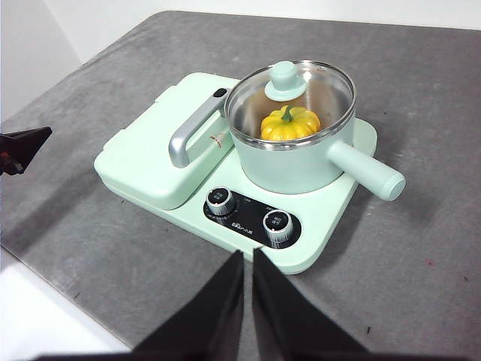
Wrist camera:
- Longest side of the lid at (x=289, y=93) — how long?
- 15.3 centimetres.
- Judging by the image, how wide do you think the lid at (x=289, y=93) is?
- 10.2 centimetres.
- Depth-wise, which is further back, the small steamer at (x=297, y=161) or the pumpkin at (x=291, y=124)?
- The pumpkin.
